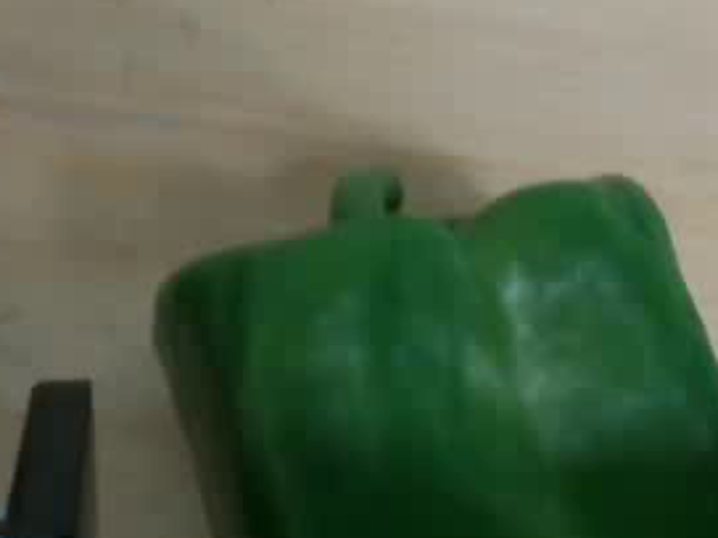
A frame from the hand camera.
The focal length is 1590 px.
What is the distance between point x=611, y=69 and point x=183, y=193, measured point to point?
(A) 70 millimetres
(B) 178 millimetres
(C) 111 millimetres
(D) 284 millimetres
A
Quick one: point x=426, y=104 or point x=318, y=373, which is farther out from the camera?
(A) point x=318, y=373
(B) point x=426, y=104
B
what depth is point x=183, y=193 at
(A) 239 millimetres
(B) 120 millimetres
A
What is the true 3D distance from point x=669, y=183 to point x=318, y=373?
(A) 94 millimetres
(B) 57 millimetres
A
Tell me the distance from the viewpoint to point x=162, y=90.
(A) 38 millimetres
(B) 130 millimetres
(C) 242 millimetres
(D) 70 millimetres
C
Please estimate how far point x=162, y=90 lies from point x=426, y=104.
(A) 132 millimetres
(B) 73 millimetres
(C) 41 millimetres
C
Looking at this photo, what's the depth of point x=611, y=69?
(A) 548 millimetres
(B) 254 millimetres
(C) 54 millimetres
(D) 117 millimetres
B
